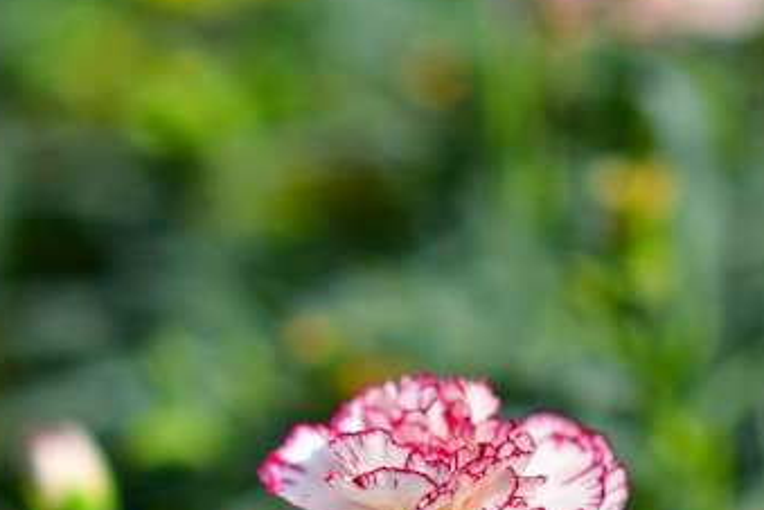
Work out whether the flower bud at (64, 470) or the pink and white carnation at (436, 493) is the more distant one.
Answer:
The flower bud
